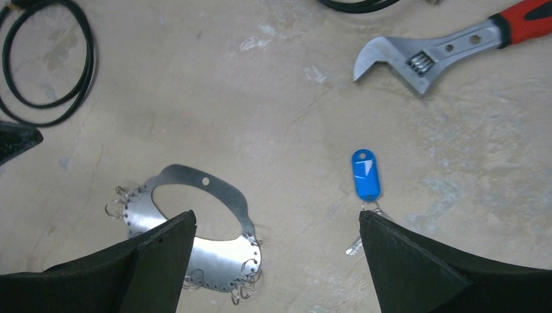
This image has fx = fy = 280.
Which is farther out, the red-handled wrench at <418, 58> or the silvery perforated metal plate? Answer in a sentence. Seen from the camera, of the red-handled wrench at <418, 58> and the silvery perforated metal plate the further one is the silvery perforated metal plate.
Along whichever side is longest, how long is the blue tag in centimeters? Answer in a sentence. At full length, the blue tag measures close to 5 cm.
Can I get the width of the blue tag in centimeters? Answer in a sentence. The width across the blue tag works out to 2 cm.
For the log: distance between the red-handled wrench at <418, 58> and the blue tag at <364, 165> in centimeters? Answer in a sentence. The real-world distance between the red-handled wrench at <418, 58> and the blue tag at <364, 165> is approximately 11 cm.
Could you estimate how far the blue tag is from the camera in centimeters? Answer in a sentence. Measured from the camera, the blue tag is 26 cm away.
